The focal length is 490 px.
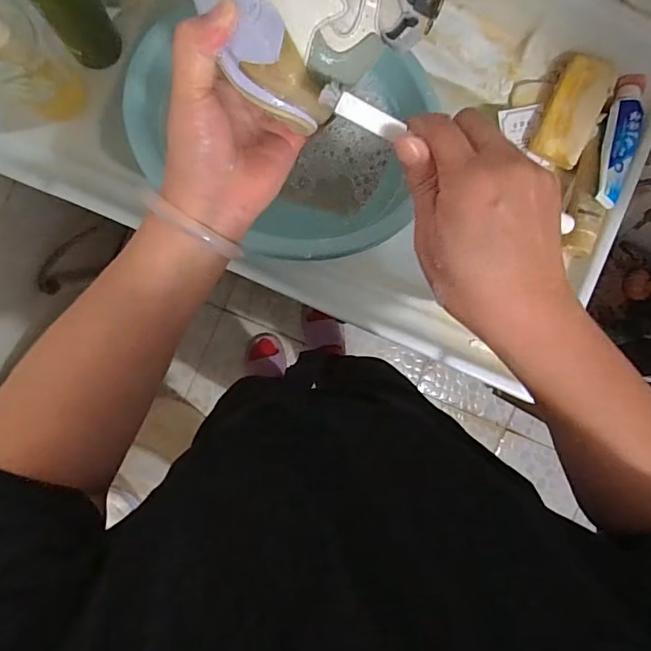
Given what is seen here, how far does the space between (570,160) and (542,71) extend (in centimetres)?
12.6

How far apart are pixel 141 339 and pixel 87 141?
43.1 centimetres

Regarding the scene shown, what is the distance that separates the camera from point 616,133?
60.9 centimetres

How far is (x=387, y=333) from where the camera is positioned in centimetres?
63.6

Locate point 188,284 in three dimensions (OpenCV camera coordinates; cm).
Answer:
(-8.5, -2.6, 30.5)

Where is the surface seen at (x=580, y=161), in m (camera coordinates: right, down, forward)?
(0.330, -0.213, 0.626)

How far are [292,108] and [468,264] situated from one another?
0.128m

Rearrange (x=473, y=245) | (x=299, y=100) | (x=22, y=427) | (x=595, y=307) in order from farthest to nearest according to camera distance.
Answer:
(x=595, y=307) > (x=22, y=427) > (x=299, y=100) > (x=473, y=245)

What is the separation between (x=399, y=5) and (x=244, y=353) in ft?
3.937

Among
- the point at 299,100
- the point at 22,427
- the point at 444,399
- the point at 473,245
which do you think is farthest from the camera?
the point at 444,399

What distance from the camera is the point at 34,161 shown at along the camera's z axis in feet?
1.880

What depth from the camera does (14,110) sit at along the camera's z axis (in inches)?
23.90

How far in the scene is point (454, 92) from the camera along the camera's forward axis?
2.124ft

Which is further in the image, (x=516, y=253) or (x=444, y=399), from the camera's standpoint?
(x=444, y=399)

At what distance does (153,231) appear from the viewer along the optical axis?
28.9 centimetres

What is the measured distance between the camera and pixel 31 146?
575mm

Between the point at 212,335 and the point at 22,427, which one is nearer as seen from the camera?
the point at 22,427

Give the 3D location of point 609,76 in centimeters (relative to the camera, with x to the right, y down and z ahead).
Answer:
(35.2, -31.0, 59.2)

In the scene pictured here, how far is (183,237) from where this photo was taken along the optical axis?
292 millimetres

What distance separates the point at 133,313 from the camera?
0.296m

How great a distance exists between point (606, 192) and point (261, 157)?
490 mm

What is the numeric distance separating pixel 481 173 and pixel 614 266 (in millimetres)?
1195

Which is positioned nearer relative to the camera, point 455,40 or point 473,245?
point 473,245
